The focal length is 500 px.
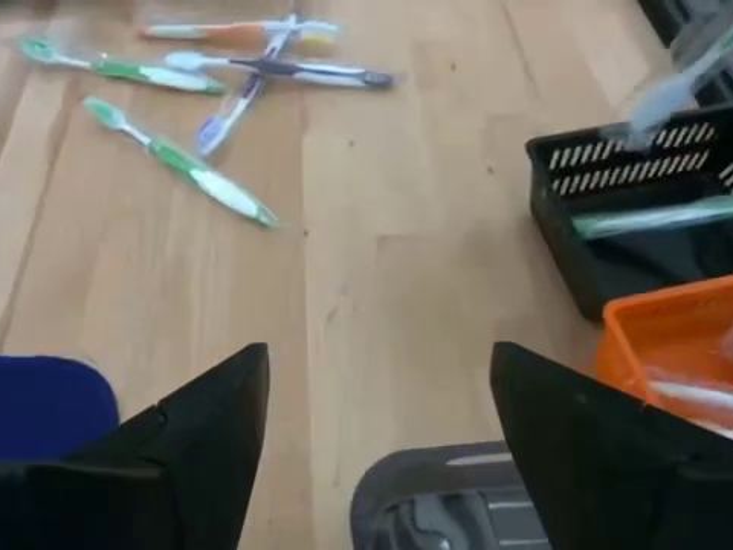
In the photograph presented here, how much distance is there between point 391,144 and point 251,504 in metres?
0.256

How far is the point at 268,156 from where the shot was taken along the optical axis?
359 millimetres

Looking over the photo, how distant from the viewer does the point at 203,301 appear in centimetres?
30.1

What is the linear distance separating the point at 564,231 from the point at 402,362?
0.384 feet

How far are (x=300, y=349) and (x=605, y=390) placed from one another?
0.722 ft

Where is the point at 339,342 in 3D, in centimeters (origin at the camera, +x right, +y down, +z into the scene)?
(-1.6, 4.0, 28.9)

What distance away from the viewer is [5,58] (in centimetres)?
41.3

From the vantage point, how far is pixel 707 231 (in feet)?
1.076

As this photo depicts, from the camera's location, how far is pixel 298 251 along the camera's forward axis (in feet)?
1.050

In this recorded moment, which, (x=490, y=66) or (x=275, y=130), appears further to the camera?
(x=490, y=66)

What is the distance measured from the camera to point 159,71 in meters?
0.396

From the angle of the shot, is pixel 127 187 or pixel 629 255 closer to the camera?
pixel 629 255

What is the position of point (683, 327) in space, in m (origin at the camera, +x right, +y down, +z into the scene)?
(0.168, 0.028, 0.274)

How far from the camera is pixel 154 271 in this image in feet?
1.018

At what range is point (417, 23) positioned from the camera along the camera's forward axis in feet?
1.434

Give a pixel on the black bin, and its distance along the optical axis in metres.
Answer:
(668, 258), 0.317 metres

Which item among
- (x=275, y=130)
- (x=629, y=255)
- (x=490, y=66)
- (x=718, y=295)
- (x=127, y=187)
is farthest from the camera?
(x=490, y=66)

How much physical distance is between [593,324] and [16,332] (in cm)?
34.8
